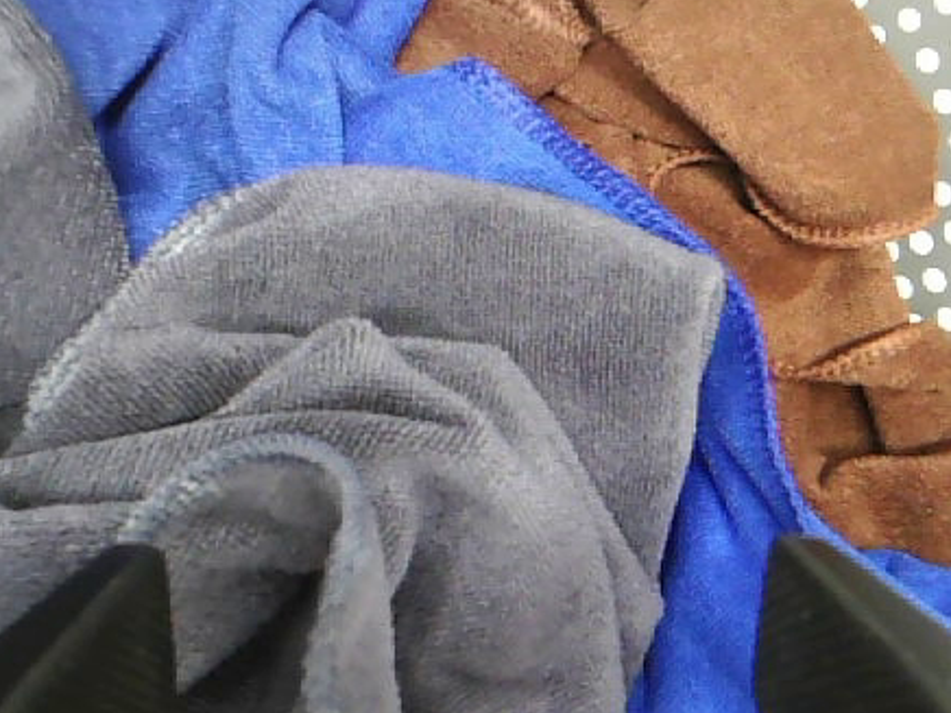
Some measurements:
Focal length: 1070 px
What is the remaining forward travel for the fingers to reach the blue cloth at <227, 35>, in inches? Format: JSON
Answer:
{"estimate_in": 4.8}
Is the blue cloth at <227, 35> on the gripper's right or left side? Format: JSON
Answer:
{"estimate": "left"}
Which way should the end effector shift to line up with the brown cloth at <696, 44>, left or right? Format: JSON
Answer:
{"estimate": "right"}
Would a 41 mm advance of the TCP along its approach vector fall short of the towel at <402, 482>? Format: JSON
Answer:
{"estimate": true}
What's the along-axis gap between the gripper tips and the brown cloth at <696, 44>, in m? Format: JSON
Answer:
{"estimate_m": 0.151}
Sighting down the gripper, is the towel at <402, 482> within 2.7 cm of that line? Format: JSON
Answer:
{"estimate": true}
